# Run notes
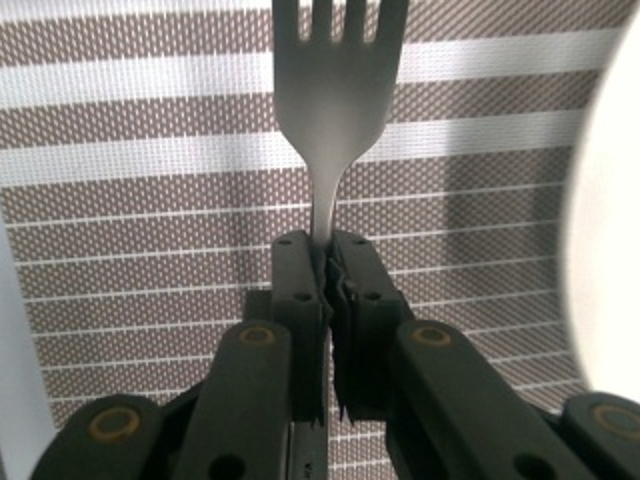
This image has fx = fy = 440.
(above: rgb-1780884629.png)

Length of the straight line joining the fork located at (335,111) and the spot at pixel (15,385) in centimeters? Measured point to point, the fork located at (335,111) and the spot at pixel (15,385) are 14.2 cm apart.
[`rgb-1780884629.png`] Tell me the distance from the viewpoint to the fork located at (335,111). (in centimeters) The depth of the fork located at (335,111) is 9.1 cm.
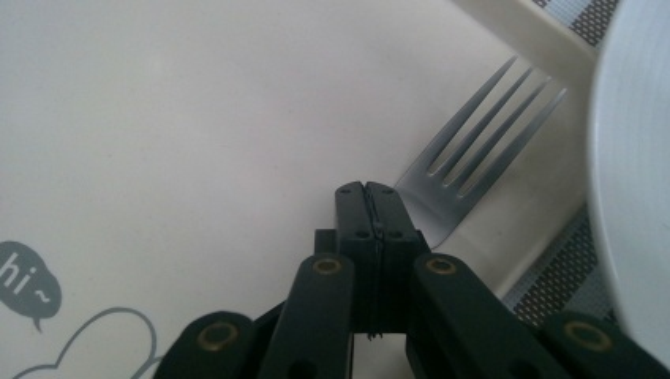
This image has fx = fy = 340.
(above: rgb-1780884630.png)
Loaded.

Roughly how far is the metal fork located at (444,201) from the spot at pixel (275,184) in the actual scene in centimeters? In the real scene, the metal fork located at (444,201) and the spot at pixel (275,184) are separated by 5.7 cm, point to point.
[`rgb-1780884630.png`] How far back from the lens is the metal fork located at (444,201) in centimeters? Relative to the camera, the metal fork located at (444,201) sits at a depth of 11.4 cm.
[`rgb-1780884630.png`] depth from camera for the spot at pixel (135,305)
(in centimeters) The scene depth at the spot at pixel (135,305) is 11.5 cm.
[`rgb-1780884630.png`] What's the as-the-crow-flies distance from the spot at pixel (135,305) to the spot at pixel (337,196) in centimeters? The spot at pixel (337,196) lies at a distance from the spot at pixel (135,305) of about 7.8 cm.
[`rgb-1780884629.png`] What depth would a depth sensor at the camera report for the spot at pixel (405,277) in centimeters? Along the camera's viewing axis, the spot at pixel (405,277) is 15.0 cm out.
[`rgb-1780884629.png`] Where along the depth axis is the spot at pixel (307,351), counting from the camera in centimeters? In camera coordinates, the spot at pixel (307,351) has a depth of 7.7 cm.
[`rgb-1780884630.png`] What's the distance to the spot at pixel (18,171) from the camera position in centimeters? The camera's distance to the spot at pixel (18,171) comes out to 12.5 cm.
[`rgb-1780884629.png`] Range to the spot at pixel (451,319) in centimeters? Judging by eye, the spot at pixel (451,319) is 15.7 cm from the camera.
